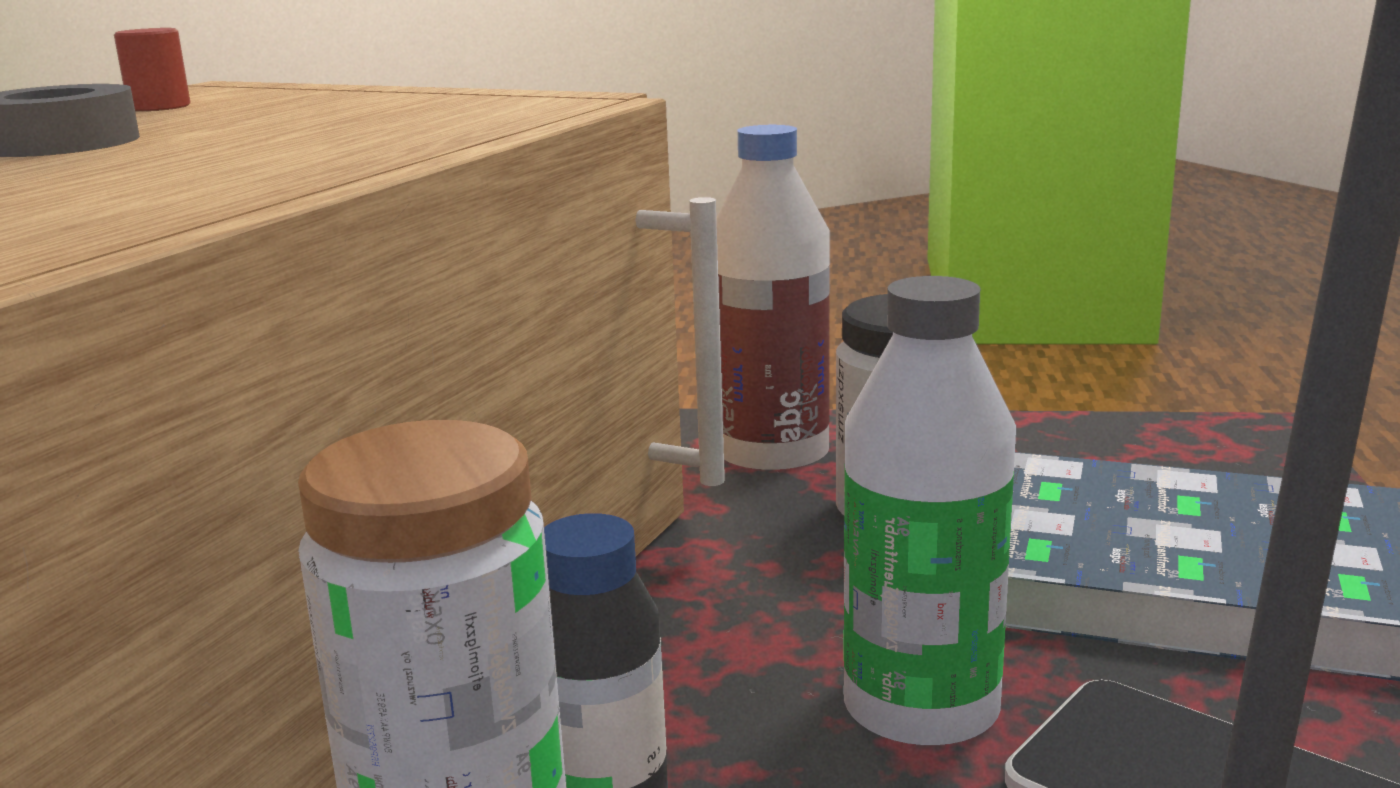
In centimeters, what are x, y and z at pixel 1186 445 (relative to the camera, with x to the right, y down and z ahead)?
(26.0, 2.8, 68.9)

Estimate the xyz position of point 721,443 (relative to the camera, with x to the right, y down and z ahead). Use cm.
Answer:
(1.0, 2.2, 57.0)

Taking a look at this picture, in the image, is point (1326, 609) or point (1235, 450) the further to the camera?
point (1235, 450)

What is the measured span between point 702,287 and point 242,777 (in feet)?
0.873

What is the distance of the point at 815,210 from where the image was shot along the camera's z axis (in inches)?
25.75

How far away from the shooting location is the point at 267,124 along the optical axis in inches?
20.77

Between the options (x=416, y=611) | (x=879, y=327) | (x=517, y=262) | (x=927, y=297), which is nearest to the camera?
(x=416, y=611)

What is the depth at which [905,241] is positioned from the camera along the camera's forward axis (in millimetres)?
3714

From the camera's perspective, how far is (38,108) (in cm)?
46.7

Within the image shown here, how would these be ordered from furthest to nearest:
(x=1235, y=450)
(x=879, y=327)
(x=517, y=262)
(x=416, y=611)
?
(x=1235, y=450) → (x=879, y=327) → (x=517, y=262) → (x=416, y=611)

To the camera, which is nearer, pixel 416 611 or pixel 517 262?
pixel 416 611

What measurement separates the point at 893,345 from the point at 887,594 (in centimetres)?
8.5

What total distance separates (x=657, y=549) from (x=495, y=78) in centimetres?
318.9

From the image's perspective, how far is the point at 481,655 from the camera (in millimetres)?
307

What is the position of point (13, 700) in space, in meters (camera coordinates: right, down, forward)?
(-0.160, 0.072, 0.301)

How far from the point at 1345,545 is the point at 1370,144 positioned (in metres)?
0.339

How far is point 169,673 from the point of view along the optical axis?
343 mm

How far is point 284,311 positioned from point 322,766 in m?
0.146

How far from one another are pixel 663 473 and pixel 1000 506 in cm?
20.9

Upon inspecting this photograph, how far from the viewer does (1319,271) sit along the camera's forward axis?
3.276 m

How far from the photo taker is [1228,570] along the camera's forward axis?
0.514m

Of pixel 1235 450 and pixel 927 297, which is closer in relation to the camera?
pixel 927 297

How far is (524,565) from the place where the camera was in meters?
0.312
